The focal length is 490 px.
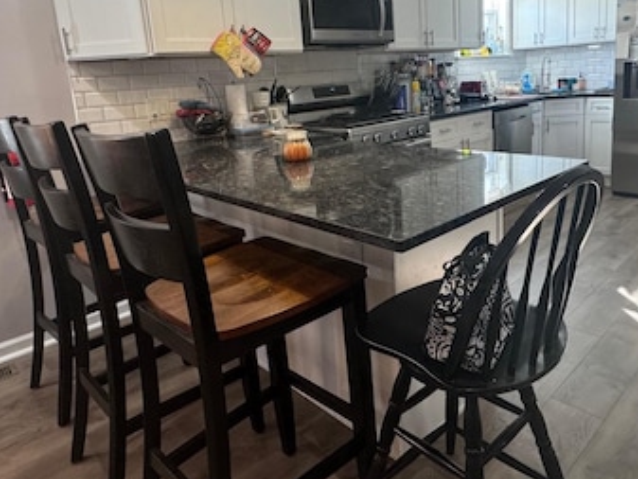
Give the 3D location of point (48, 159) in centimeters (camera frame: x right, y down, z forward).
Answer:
(-69, -22, 133)

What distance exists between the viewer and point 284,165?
5.90ft

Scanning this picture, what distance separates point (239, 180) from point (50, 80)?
1419 mm

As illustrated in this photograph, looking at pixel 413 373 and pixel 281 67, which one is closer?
pixel 413 373

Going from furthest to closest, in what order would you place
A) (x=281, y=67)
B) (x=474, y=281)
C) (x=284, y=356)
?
(x=281, y=67) > (x=284, y=356) > (x=474, y=281)

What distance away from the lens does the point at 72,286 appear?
1.78 meters

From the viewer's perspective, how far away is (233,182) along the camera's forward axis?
1.57 m

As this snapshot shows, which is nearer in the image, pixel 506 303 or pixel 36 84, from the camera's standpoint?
pixel 506 303

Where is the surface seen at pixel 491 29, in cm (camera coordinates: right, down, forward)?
(186, -227, 484)

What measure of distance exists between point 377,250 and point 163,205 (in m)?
0.71

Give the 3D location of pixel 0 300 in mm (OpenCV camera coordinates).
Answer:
(-1473, 253, 2522)

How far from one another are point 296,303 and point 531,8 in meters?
4.93

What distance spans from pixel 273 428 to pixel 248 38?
6.23 ft

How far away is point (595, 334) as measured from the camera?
88.5 inches

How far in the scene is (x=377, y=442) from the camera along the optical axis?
1.44m

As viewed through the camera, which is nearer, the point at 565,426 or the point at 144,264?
the point at 144,264

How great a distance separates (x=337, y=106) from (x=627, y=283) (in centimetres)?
218

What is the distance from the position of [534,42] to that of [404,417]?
4.60 metres

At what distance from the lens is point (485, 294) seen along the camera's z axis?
92 centimetres

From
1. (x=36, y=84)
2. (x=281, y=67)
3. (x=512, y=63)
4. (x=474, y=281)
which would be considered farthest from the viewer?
(x=512, y=63)

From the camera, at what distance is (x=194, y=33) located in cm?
245

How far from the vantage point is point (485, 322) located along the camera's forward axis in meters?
1.06

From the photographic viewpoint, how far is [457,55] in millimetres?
4562
